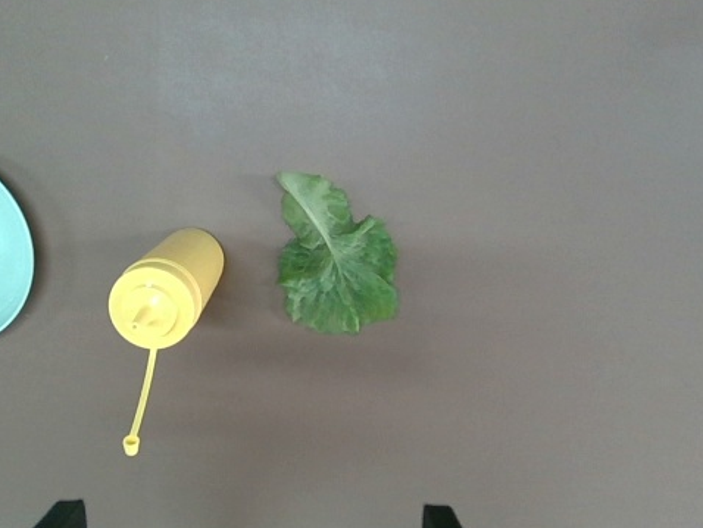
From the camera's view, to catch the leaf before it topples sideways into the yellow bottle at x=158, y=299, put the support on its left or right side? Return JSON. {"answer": "left"}
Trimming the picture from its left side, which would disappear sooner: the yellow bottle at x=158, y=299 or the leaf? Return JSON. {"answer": "the yellow bottle"}
